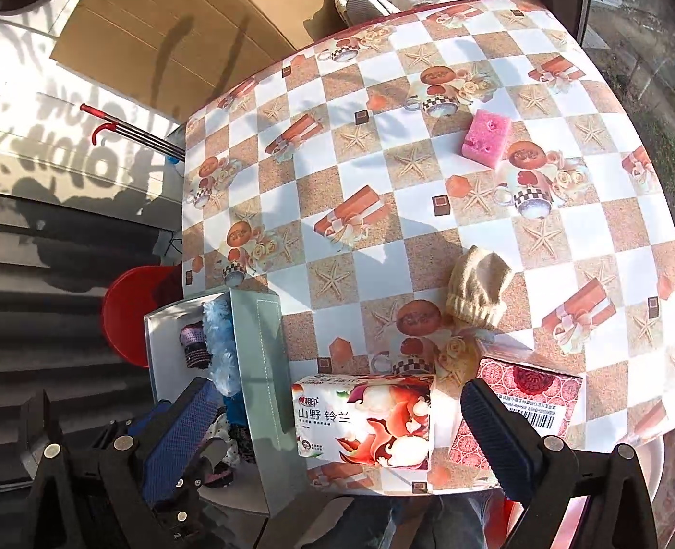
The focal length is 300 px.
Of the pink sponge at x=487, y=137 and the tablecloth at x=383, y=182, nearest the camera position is the pink sponge.
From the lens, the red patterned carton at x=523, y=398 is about 0.146m away.
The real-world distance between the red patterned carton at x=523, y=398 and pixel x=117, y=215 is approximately 1.448m.
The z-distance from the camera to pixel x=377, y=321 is 0.344m.
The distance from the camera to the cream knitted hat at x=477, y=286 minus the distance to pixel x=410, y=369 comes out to -0.060m.
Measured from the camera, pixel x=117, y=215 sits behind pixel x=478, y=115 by 0.737m.
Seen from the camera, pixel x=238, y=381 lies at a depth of 0.326m.
